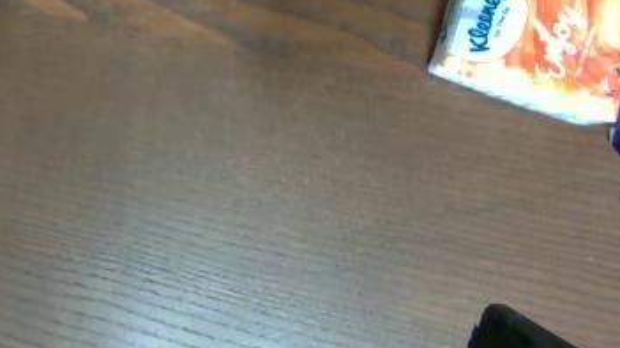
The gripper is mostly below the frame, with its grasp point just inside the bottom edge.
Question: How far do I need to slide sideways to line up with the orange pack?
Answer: The arm's lateral step to align the jaws with the orange pack is 0.129m to the right.

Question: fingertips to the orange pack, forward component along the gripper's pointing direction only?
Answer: In the pointing direction, the distance still to close between the jaws and the orange pack is 0.154m.

